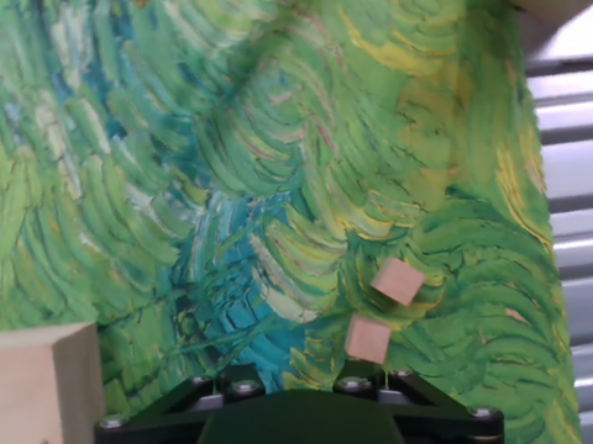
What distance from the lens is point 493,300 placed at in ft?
1.048

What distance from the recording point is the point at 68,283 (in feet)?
1.040

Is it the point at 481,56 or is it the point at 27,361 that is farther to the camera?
the point at 481,56

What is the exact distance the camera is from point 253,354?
0.315 m

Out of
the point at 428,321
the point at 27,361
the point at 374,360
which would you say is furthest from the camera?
the point at 428,321

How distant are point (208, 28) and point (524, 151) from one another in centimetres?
19.4

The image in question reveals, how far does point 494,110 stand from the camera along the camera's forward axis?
320 mm

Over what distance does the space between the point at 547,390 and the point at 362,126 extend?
185 mm

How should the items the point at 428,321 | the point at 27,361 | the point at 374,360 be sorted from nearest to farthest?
the point at 27,361 < the point at 374,360 < the point at 428,321

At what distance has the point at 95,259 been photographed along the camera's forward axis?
317mm

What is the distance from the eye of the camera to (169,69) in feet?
1.037

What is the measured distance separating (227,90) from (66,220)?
0.116 meters

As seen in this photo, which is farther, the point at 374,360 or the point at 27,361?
the point at 374,360

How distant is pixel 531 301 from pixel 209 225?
19.0 centimetres

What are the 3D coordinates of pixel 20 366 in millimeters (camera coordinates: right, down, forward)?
(-125, 66, 258)

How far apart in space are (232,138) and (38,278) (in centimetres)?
13.3

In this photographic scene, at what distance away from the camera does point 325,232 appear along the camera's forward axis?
1.042 ft

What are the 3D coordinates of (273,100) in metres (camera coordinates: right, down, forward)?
(-0.013, -0.070, 0.318)

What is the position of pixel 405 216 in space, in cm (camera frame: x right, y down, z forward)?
(6.3, -0.3, 31.9)

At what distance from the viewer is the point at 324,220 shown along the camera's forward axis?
31.8cm

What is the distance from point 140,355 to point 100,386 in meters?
0.025

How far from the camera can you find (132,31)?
31.7 cm

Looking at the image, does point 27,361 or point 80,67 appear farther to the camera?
point 80,67
